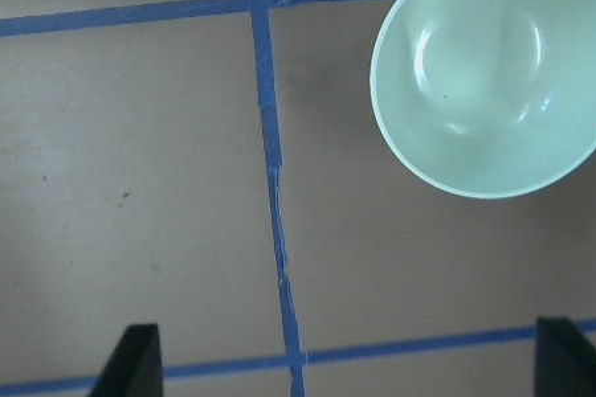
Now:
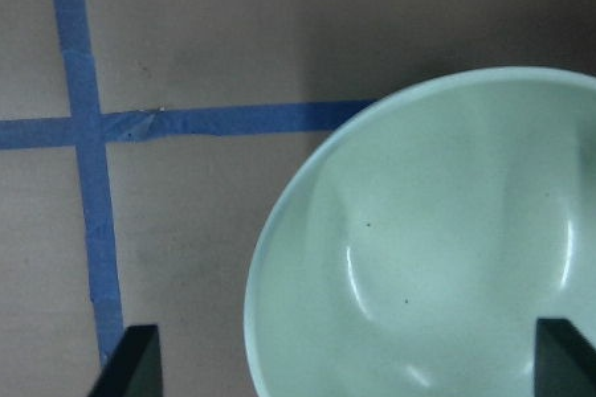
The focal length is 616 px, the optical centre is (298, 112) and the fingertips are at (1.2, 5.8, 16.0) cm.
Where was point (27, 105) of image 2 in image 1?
out of view
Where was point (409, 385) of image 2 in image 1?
[451, 134]
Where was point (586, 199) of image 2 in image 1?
[546, 24]
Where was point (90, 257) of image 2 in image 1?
[258, 79]
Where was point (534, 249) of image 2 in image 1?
[518, 58]
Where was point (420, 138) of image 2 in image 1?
out of view
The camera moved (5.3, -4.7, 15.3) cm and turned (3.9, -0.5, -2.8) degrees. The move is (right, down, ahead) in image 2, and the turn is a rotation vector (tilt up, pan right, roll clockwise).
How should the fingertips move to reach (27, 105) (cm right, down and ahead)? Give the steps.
In image 1: out of view, so can't triangulate
Estimated depth ≈ 20.7 cm
Right of the camera = (x - centre x) * depth / focal length = (27 - 298) * 20.7 / 616 = -9.1 cm
Down from the camera = (y - centre y) * depth / focal length = (105 - 112) * 20.7 / 616 = -0.2 cm
Offset = (right, down, depth) - fingertips = (-9.1, -0.2, 20.7) - (1.2, 5.8, 16.0) = (-10.3, -6.0, 4.7) cm
Between the fingers? no
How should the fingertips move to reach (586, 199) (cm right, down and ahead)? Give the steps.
In image 1: (546, 24)
Lens distortion: small
Without the rotation = (546, 24) rotated by (-3.9, 0.5, 2.8) degrees = (554, 78)
Shift in y = 78 - 199 = -121 px
Pixels from centre = 78 - 112 = -34 px
Depth = (focal length * move down - pixels from centre * move ahead) / shift = (616 * (-4.7) - (-34) * 15.3) / (-121) = (-2895.2 - (-520.2)) / (-121) = -2375 / (-121) = 19.6 cm
Right of the camera = (x - centre x) * depth / focal length = (586 - 298) * 19.6 / 616 = 9.2 cm
Down from the camera = (y - centre y) * depth / focal length = (199 - 112) * 19.6 / 616 = 2.8 cm
Offset = (right, down, depth) - fingertips = (9.2, 2.8, 19.6) - (1.2, 5.8, 16.0) = (8.0, -3.0, 3.6) cm
Between the fingers? no
